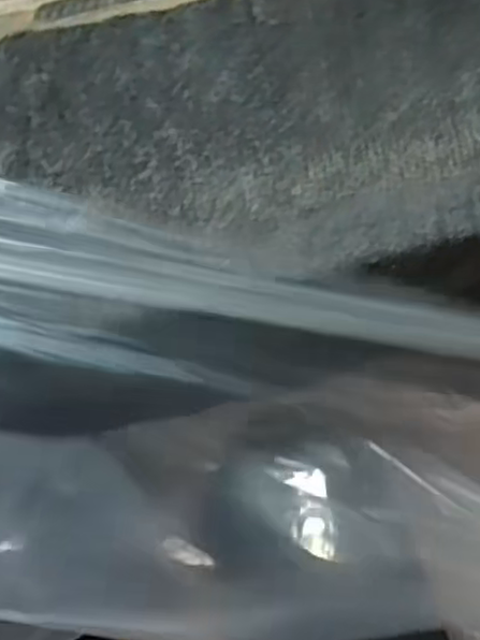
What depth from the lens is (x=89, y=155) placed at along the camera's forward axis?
384mm

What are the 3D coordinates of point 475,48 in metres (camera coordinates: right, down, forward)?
(0.138, -0.159, 0.401)

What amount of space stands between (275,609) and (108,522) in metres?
0.11

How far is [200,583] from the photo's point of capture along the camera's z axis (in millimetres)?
439

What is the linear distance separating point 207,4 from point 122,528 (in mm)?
309

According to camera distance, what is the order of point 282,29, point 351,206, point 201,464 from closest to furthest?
point 351,206, point 282,29, point 201,464

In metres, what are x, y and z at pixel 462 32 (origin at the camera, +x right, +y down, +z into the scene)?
(0.132, -0.170, 0.405)

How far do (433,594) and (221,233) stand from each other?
0.27 m

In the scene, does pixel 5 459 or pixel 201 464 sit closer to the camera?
pixel 5 459

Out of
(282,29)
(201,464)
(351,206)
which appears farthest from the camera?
(201,464)

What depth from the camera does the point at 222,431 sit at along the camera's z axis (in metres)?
0.47

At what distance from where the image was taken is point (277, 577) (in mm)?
452

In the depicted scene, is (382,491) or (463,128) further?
(382,491)

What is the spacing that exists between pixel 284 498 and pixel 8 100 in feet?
0.95

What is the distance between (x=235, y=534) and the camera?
1.491ft

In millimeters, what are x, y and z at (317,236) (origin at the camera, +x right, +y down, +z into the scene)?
(39, -42, 363)

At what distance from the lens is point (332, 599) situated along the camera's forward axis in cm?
45.1

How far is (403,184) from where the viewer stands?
37.2 centimetres

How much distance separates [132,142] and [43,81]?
0.07 metres

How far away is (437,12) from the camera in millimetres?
411

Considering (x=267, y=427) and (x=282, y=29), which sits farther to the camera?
(x=267, y=427)

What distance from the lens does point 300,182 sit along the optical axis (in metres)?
0.38

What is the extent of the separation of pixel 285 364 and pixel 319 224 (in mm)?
137
